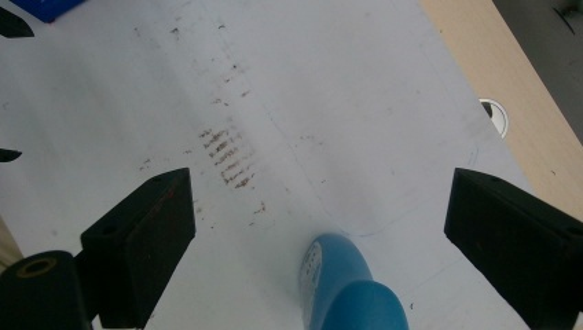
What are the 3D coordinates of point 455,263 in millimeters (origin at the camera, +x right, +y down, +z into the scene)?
(177, 104, 317)

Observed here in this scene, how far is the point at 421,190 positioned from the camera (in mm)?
319

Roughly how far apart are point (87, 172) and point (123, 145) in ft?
0.156

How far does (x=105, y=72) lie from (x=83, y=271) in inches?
12.78

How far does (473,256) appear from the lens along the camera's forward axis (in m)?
0.087

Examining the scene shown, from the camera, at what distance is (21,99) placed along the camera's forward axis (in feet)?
1.039

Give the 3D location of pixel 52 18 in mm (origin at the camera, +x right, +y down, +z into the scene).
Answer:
(-254, -158, 318)

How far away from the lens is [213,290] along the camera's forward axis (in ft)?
1.023

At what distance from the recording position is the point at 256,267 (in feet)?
1.028

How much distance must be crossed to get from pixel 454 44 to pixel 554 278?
1.123 feet

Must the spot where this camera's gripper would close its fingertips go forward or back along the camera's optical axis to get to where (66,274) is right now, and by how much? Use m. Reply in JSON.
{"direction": "back", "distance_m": 0.057}

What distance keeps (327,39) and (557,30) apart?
0.659m

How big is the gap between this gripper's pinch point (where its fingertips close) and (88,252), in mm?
73

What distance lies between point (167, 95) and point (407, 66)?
0.857 feet

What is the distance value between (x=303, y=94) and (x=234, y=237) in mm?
168

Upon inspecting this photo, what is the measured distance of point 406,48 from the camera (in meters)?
0.323

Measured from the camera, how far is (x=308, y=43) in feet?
1.057

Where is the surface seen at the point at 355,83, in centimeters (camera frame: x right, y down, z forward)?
(7.0, -8.9, 32.1)

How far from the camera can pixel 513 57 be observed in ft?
1.118

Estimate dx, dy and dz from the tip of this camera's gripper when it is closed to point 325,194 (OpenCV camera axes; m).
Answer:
(0.028, 0.022, 0.205)

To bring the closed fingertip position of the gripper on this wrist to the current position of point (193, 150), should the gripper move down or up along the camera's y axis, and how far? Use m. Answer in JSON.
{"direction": "up", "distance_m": 0.024}

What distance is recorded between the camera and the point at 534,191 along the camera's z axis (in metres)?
0.326
